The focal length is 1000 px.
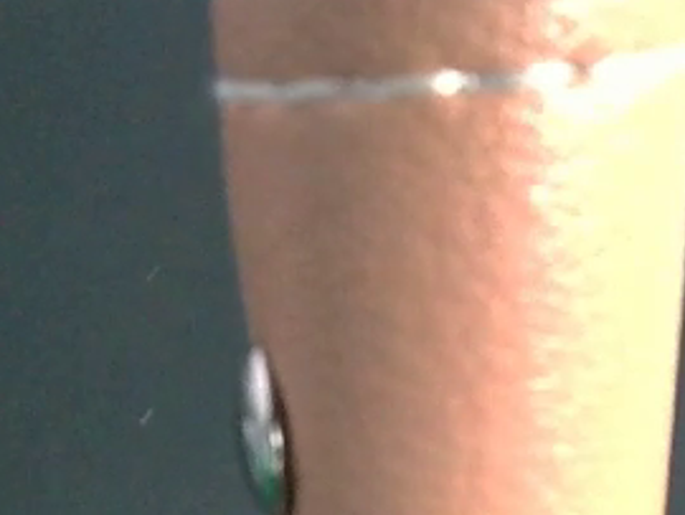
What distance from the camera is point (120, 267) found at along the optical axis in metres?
0.389

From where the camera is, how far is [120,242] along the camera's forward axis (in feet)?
1.304

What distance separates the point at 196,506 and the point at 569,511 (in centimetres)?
30.5

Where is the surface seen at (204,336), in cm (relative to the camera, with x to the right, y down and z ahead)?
(-5.1, 3.0, 38.4)

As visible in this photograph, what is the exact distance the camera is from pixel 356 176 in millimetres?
41

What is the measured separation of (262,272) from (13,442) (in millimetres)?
301

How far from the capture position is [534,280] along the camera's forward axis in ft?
0.132

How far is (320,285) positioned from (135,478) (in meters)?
0.304

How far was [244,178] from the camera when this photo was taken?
0.045 metres

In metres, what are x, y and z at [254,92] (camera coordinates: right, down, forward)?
(-0.003, -0.007, 0.043)

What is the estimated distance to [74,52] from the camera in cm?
45.9

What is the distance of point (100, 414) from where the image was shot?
1.122 feet

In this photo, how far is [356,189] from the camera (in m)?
0.041

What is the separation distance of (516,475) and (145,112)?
42.7 centimetres

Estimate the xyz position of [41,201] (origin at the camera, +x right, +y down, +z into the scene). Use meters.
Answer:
(-0.111, -0.019, 0.395)

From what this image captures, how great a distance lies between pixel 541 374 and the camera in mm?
41
